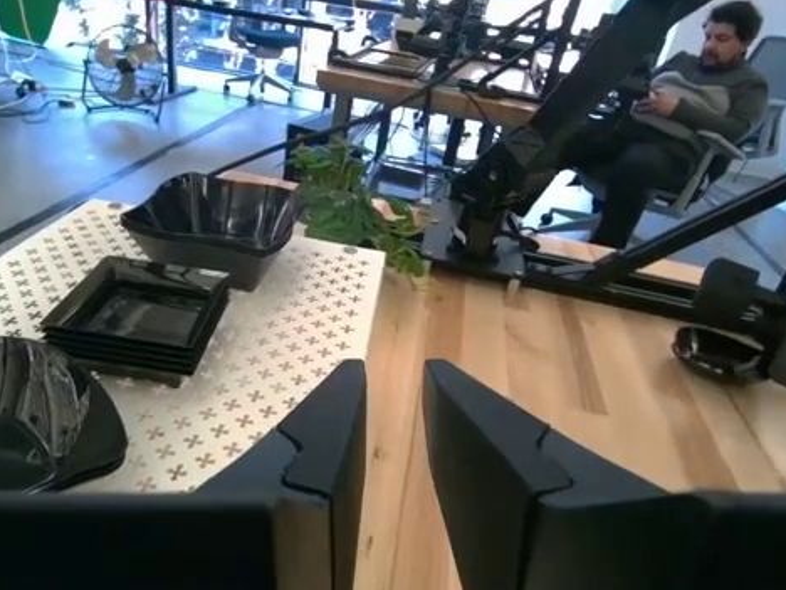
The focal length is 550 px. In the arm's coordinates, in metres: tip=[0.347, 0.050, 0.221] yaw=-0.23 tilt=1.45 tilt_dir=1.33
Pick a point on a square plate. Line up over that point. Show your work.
Square plate: at (140, 303)
Going straight down, the gripper lands: below the picture
Error right in the picture ≈ -0.104 m
Error up in the picture ≈ 0.137 m
Picture right, in the arm's axes = (cos(yaw), sin(yaw)) = (cos(-0.23), sin(-0.23)) = (0.974, -0.228)
Picture up, in the arm's axes = (-sin(yaw), cos(yaw)) = (0.228, 0.974)
Move = error right × picture right + error up × picture up = -0.104 × (0.974, -0.228) + 0.137 × (0.228, 0.974) = (-0.070, 0.157) m
New position = tip + move = (0.347, 0.050) + (-0.070, 0.157) = (0.277, 0.207) m
Length of the move = √((-0.070)² + 0.157²) = 0.172 m
Lined up before moving (within 0.02 m)? 0.172 ≥ 0.02, so no
